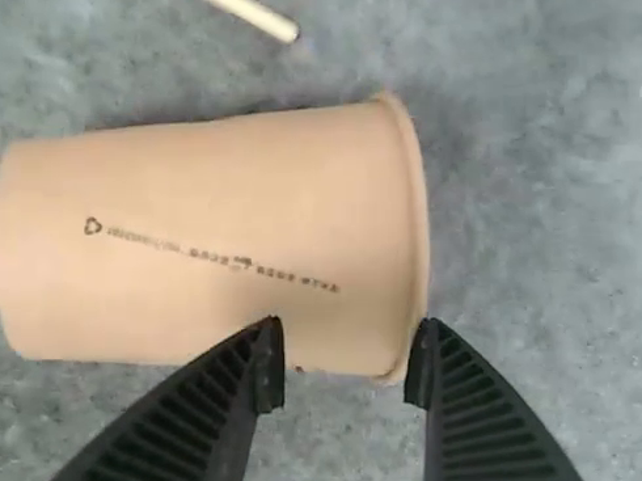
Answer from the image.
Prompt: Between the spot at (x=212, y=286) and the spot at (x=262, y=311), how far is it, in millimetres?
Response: 13 mm.

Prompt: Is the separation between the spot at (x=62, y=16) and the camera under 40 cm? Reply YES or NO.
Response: YES.

